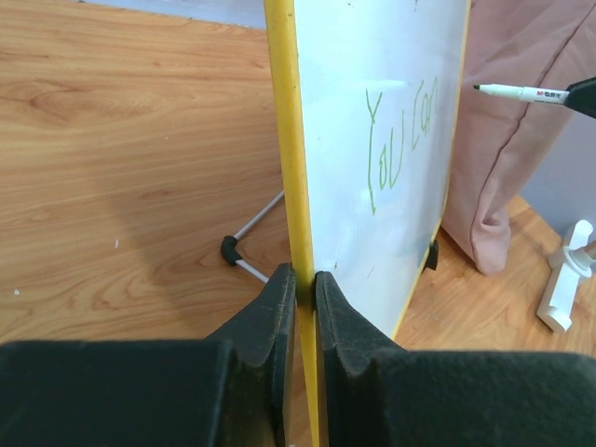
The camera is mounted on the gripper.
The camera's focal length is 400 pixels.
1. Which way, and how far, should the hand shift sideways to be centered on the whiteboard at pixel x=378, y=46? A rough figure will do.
3 cm right
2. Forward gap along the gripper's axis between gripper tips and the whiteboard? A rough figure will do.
approx. 8 cm
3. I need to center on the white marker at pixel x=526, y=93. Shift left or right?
right
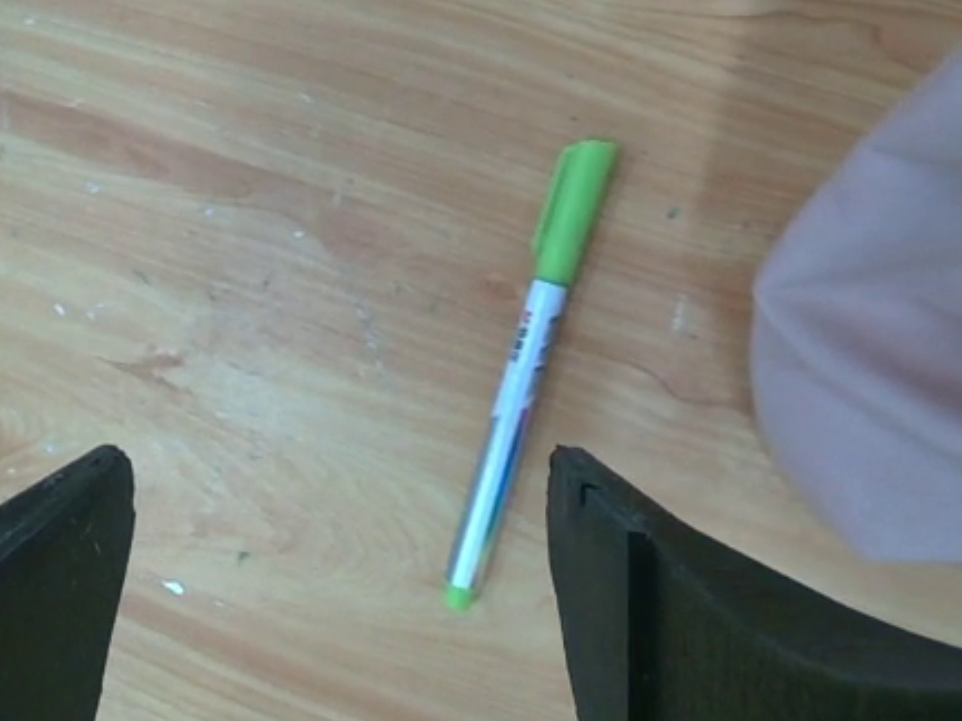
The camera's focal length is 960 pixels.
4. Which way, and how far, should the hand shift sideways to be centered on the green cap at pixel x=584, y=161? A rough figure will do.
6 cm right
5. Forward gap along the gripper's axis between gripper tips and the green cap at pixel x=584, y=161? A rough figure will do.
approx. 13 cm
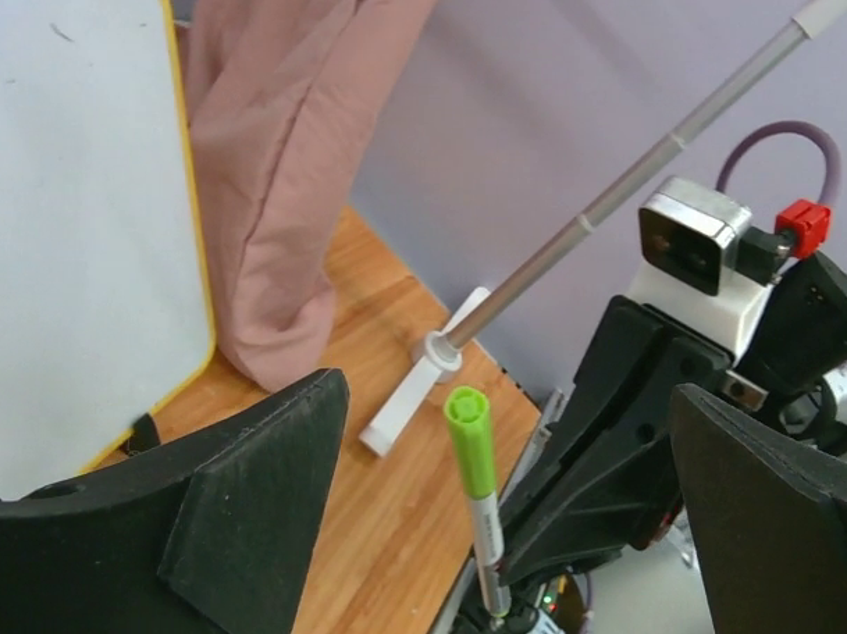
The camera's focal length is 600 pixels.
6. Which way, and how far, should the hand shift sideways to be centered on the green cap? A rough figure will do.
1 cm left
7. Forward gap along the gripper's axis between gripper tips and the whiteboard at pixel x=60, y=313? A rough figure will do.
approx. 12 cm
